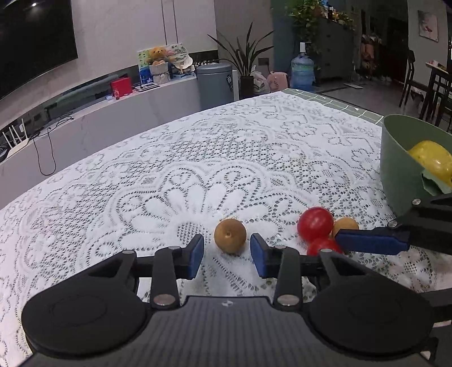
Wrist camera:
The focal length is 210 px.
[request] Would you say the lone brown fruit is wider than 6.4cm? (yes/no)
[reply] No
[request] What depth would a depth sensor at the camera report for the lone brown fruit in cm? Leave out the unit.
[reply] 15.9
